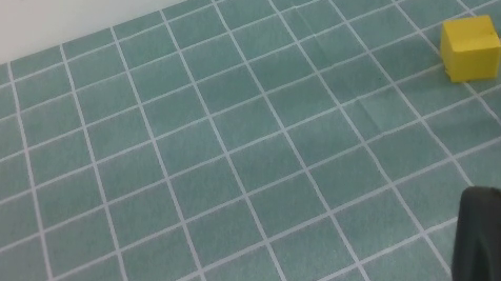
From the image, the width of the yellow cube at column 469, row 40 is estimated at forty-six millimetres.
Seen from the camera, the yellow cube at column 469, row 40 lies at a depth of four hundred eighty-eight millimetres.
